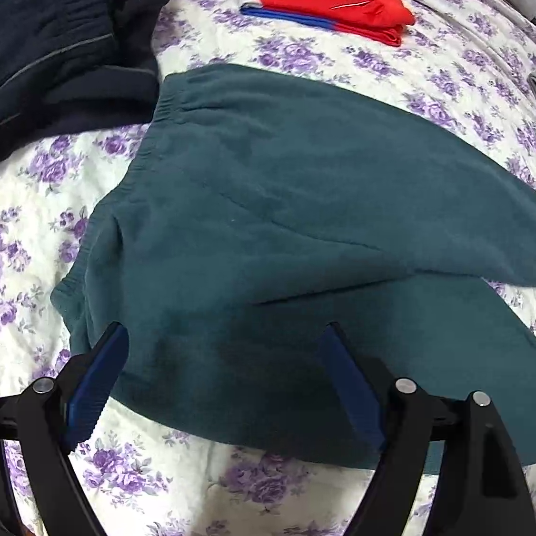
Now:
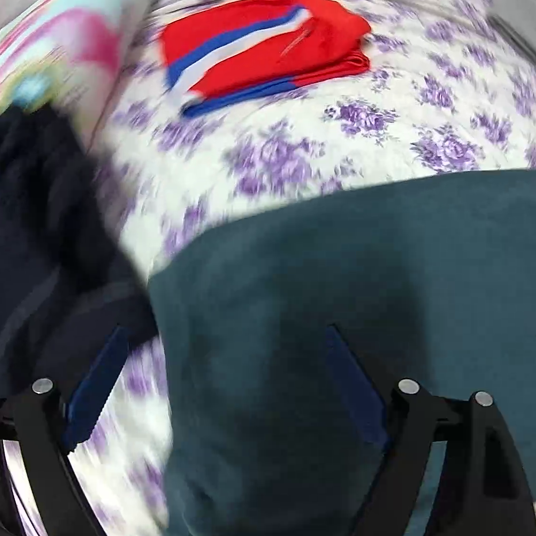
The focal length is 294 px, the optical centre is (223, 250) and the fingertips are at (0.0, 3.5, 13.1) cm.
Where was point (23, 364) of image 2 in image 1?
[39, 87]
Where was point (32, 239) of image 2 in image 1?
[106, 11]
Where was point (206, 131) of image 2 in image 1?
[253, 24]
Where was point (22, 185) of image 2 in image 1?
out of view
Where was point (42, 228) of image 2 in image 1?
[116, 10]
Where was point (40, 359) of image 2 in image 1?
[55, 89]
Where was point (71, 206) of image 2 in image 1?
[139, 11]
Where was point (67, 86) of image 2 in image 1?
out of view
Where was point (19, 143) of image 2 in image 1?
out of view
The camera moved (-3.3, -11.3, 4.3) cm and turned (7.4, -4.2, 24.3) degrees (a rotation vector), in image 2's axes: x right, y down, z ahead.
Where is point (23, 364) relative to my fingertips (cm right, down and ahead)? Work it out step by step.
In image 1: (39, 87)
Lens distortion: too large to triangulate
Depth ≈ 15.7 cm
Right of the camera ≈ -13.9 cm
Down from the camera ≈ 7.9 cm
From the fingertips = (right, down, depth) − fingertips = (-13.9, 7.9, 15.7) − (0.0, 3.5, 13.1) = (-13.9, 4.4, 2.6) cm
Is that point where the fingertips would close? no
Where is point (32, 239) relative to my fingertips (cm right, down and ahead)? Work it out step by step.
In image 1: (106, 11)
Lens distortion: too large to triangulate
Depth ≈ 15.3 cm
Right of the camera ≈ -11.8 cm
Down from the camera ≈ -0.7 cm
From the fingertips = (right, down, depth) − fingertips = (-11.8, -0.7, 15.3) − (0.0, 3.5, 13.1) = (-11.8, -4.2, 2.2) cm
Is that point where the fingertips would close? no
